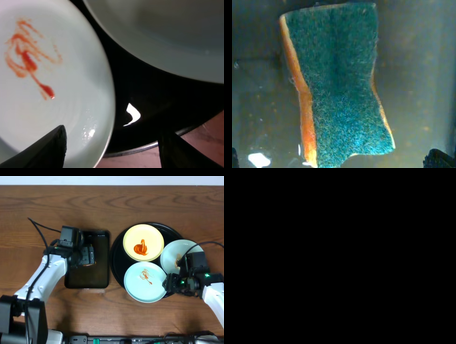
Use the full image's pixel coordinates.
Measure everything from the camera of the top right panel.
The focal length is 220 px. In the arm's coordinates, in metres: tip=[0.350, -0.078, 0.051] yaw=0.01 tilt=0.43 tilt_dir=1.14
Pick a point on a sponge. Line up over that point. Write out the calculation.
Sponge: pixel (340, 83)
Going straight down, the gripper lands at: (321, 141)
Gap right in the image ≈ 0.010 m
Gap up in the image ≈ 0.032 m
Image right, in the arm's axes = (cos(yaw), sin(yaw)) = (cos(0.01), sin(0.01)) = (1.000, 0.010)
Image up, in the arm's axes = (-sin(yaw), cos(yaw)) = (-0.010, 1.000)
Move = gap right × image right + gap up × image up = 0.010 × (1.000, 0.010) + 0.032 × (-0.010, 1.000) = (0.010, 0.032) m
New position = tip + move = (0.350, -0.078) + (0.010, 0.032) = (0.360, -0.046) m
Length of the move = √(0.010² + 0.032²) = 0.034 m
Lined up to begin with (within 0.02 m)? 0.034 ≥ 0.02, so no
